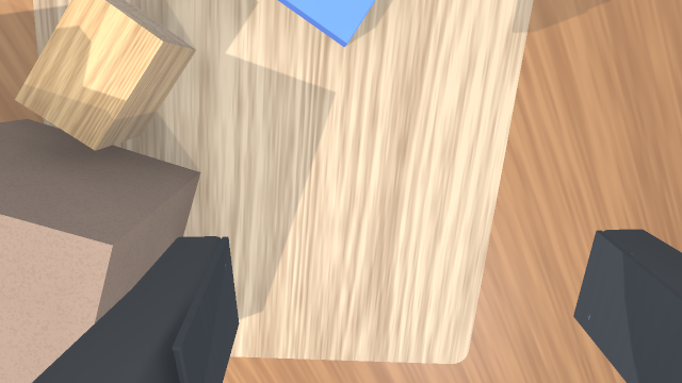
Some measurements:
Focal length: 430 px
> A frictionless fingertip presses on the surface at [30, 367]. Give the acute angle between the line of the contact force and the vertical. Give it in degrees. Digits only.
0
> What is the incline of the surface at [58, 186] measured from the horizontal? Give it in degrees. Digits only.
90
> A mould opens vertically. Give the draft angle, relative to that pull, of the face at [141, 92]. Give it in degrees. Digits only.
0
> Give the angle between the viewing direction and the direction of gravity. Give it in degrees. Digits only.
15
